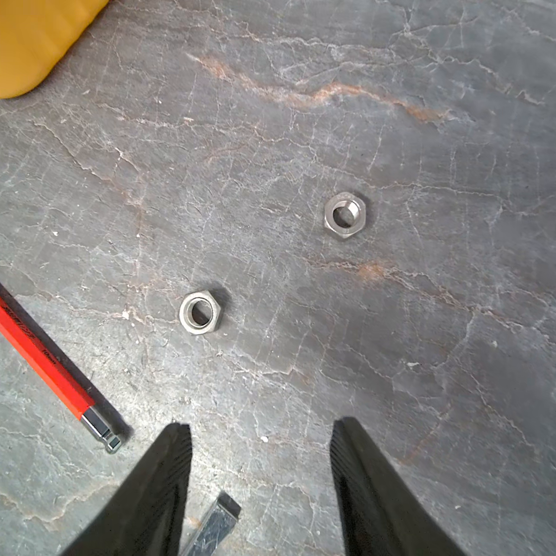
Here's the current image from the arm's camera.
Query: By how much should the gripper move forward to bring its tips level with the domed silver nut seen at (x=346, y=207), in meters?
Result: About 0.12m.
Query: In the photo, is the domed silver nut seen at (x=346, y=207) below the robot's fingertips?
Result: No.
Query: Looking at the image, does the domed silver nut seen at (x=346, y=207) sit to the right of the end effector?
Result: yes
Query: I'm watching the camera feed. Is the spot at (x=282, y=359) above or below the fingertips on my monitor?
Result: Above.
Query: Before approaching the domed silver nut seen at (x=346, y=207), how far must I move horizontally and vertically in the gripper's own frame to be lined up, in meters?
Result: 0.05m right and 0.04m up.
